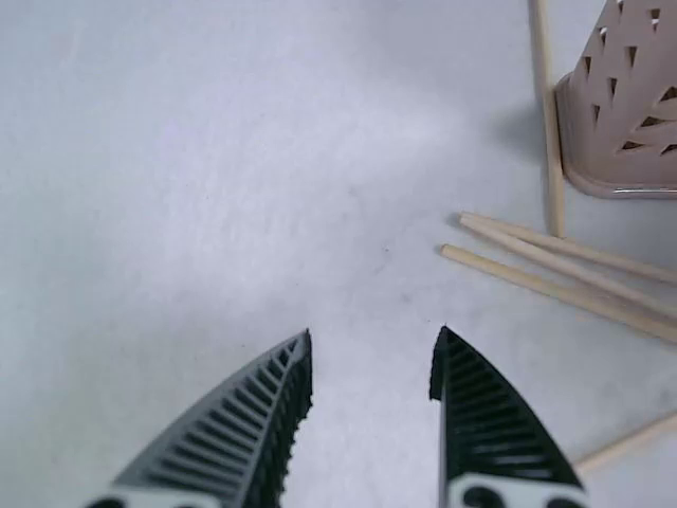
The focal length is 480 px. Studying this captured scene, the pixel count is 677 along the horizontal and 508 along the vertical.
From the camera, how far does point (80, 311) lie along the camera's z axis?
0.192 m

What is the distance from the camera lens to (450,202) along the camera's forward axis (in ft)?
0.649

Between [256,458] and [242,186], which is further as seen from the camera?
[242,186]

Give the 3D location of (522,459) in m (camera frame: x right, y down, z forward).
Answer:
(0.033, 0.036, 0.082)

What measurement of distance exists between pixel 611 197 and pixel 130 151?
0.201 m

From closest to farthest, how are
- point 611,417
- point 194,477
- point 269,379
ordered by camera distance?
point 194,477
point 269,379
point 611,417

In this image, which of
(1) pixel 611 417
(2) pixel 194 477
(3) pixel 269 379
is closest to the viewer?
(2) pixel 194 477

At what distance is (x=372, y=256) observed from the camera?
0.193 meters

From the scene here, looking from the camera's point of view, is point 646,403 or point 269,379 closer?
point 269,379

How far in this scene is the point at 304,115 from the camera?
0.211 m

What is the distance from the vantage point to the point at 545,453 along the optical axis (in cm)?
8.4

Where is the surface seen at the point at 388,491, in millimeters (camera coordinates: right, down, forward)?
(22, 86, 171)

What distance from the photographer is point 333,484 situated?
172mm

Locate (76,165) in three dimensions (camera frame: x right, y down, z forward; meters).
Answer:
(-0.108, -0.036, 0.209)

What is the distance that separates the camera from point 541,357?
181mm

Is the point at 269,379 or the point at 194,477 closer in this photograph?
the point at 194,477

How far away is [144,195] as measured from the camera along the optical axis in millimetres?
204

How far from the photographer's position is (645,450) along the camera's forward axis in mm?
171

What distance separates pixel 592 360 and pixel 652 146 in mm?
79

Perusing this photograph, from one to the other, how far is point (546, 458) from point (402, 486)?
10.2 centimetres

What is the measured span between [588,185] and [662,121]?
40 mm

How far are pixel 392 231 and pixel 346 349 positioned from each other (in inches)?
2.01

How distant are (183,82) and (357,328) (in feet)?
0.440
